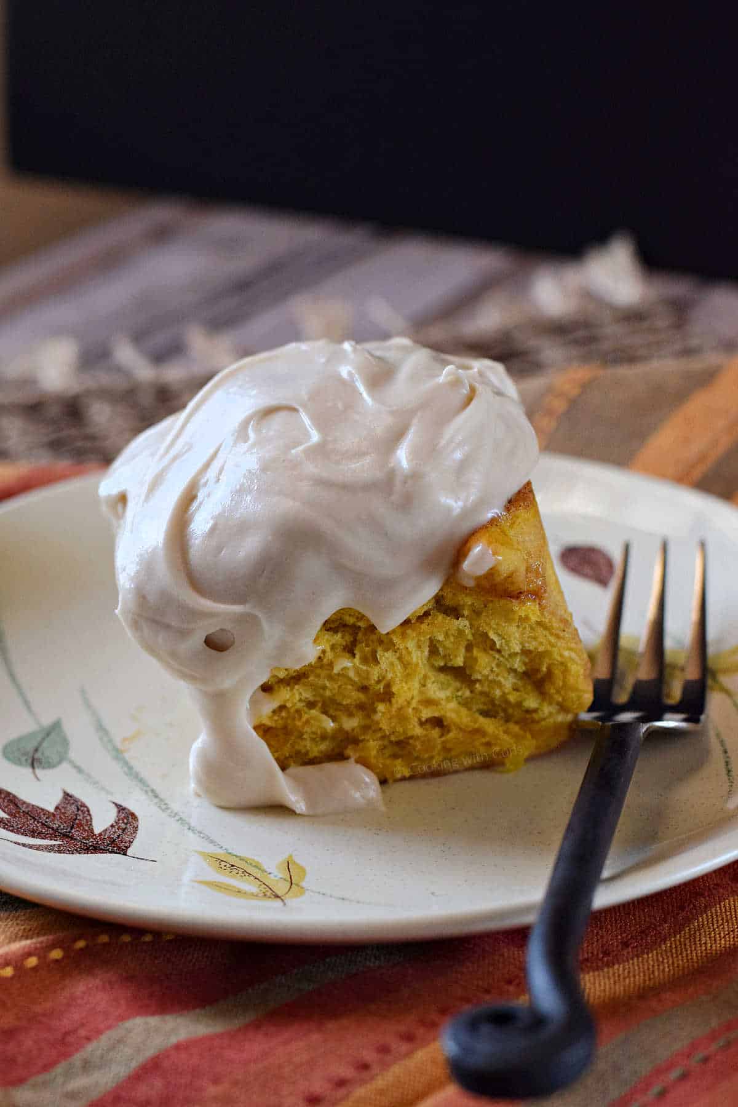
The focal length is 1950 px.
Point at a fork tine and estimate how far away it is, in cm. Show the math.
Position in the image: (697, 647)
Edges: (693, 716), (702, 542)
Size in the image = sqrt((702 - 693)^2 + (716 - 542)^2) = 174 px
Actual size ≈ 4.5 cm
Distance = focal length * actual size / size in the image = 1950 * 4.5 / 174 = 50.4 cm
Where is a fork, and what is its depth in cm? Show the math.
Position in the image: (579, 864)
Edges: (503, 1095), (698, 546)
Size in the image = sqrt((698 - 503)^2 + (1095 - 546)^2) = 583 px
Actual size ≈ 11.3 cm
Distance = focal length * actual size / size in the image = 1950 * 11.3 / 583 = 37.8 cm
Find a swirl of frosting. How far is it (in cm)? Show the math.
Position in the image: (302, 528)
Edges: (192, 780), (432, 352)
Size in the image = sqrt((432 - 192)^2 + (780 - 352)^2) = 491 px
Actual size ≈ 11.5 cm
Distance = focal length * actual size / size in the image = 1950 * 11.5 / 491 = 45.7 cm
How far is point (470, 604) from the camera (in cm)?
47.1
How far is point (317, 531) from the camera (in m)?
0.445
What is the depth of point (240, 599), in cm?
44.9
